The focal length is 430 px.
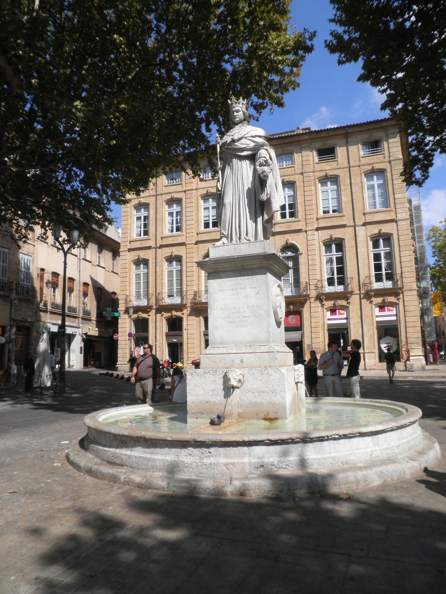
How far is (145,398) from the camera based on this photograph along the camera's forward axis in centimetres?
948

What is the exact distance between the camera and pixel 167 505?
382 cm

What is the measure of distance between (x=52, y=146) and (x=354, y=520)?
11.2 metres

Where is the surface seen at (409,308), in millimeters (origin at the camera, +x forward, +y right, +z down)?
(27375, 11908, 726)

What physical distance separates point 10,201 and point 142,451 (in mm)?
10900

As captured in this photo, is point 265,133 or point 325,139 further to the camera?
point 325,139

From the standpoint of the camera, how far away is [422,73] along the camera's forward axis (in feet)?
31.2

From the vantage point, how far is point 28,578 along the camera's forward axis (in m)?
2.72

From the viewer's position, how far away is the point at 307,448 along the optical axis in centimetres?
424

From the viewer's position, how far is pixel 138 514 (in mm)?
3643

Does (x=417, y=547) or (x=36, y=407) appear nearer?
(x=417, y=547)

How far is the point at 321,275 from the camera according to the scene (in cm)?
2925

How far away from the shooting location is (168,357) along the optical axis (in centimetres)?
3169

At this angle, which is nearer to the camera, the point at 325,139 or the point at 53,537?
the point at 53,537

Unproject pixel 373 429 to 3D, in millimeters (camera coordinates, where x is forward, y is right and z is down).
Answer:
(4484, 1574, 1387)

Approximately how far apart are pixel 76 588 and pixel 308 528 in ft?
5.58

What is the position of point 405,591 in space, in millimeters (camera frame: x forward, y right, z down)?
(2459, 1045, 1692)

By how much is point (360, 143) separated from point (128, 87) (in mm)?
22956

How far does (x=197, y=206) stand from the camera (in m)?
32.4

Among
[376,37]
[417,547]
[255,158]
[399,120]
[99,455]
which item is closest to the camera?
[417,547]

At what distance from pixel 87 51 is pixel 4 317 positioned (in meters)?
20.3

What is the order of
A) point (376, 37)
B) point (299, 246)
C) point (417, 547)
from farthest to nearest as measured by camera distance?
point (299, 246) → point (376, 37) → point (417, 547)

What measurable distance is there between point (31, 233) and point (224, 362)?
94.0ft
